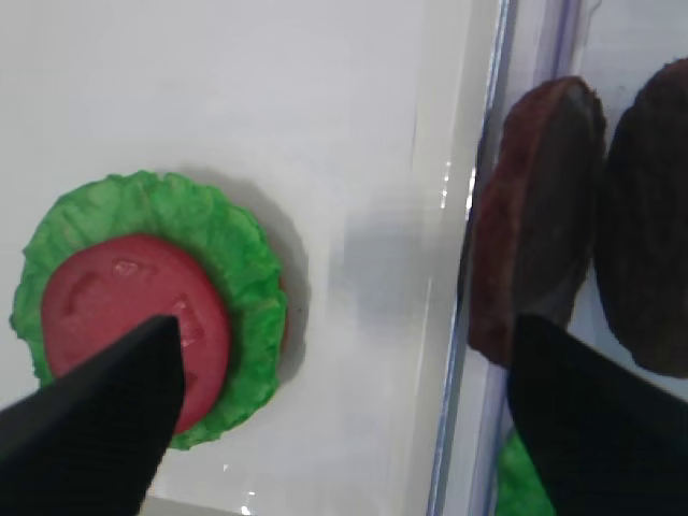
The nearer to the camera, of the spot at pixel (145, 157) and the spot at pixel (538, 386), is the spot at pixel (538, 386).
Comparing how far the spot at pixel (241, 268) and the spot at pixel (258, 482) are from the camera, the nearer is the spot at pixel (241, 268).
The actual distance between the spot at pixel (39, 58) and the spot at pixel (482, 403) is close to 9.6 in.
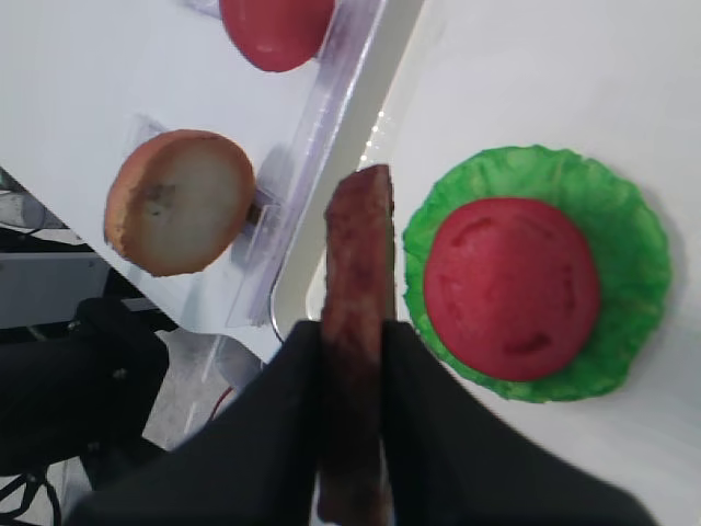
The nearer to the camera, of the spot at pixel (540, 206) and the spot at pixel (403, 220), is the spot at pixel (540, 206).
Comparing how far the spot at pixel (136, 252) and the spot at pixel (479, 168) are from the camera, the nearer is the spot at pixel (479, 168).
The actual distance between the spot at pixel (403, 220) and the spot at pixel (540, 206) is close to 3.5 in.
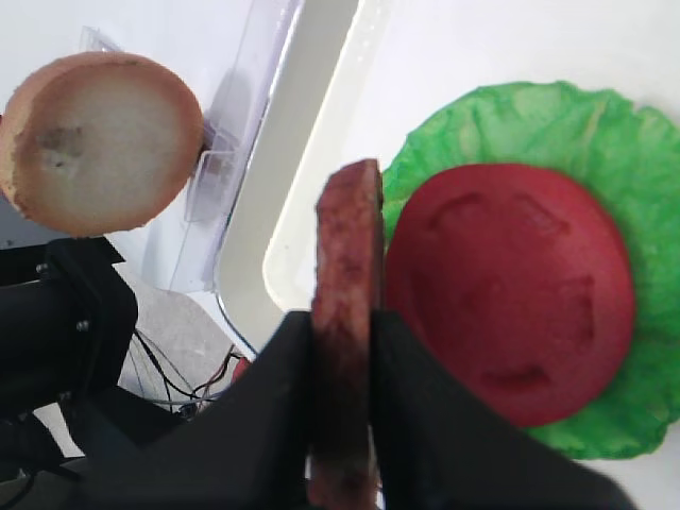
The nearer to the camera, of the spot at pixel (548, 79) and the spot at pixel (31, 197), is the spot at pixel (548, 79).
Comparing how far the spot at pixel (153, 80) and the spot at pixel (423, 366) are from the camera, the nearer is the spot at pixel (423, 366).
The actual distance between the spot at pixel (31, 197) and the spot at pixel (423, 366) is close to 8.3 in.
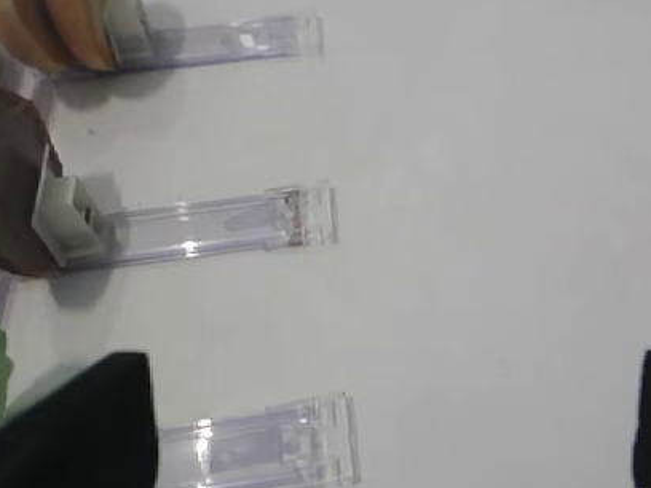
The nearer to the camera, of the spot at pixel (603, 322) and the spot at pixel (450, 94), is the spot at pixel (603, 322).
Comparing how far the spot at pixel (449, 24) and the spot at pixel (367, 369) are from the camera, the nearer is the spot at pixel (367, 369).
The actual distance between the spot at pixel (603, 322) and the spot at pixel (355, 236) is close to 5.1 in.
